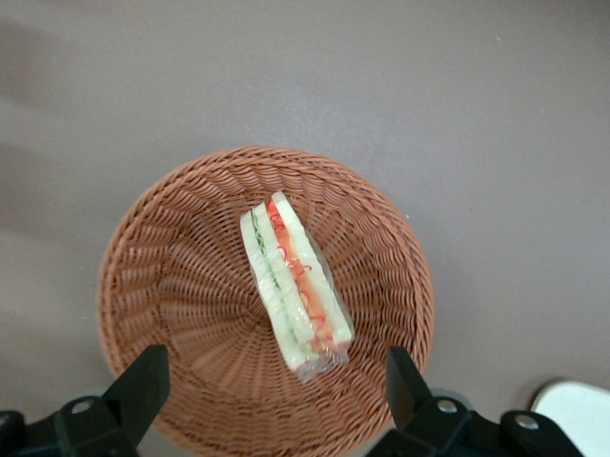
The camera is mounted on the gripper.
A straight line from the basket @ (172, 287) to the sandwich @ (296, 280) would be 16 centimetres long.
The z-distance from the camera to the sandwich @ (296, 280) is 27 centimetres.
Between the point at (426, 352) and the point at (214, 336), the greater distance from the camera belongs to the point at (214, 336).
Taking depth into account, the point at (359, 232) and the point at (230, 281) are 13 centimetres apart.
